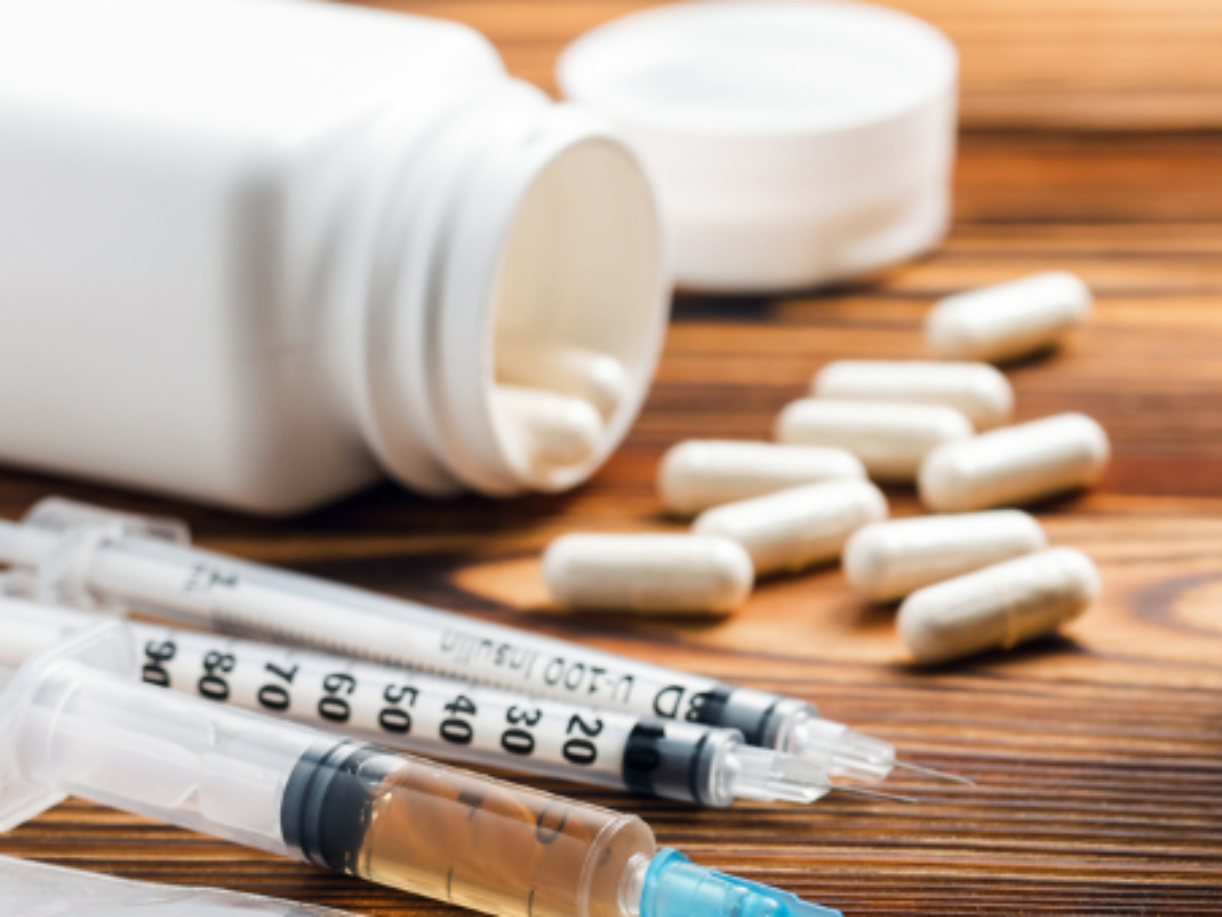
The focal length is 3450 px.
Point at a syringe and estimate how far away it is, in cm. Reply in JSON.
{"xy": [325, 689], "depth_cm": 35.0}
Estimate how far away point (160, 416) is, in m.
0.39
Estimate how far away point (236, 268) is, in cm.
37.7
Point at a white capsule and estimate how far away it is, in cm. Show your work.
Position in the image: (745, 470)
Endpoints: (659, 481), (859, 462)
Apparent size = √((859 - 659)² + (481 - 462)²) = 201 px
Actual size ≈ 2.3 cm
Distance from the camera = focal length × actual size / apparent size = 3450 × 2.3 / 201 = 39.5 cm
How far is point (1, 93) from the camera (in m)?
0.39
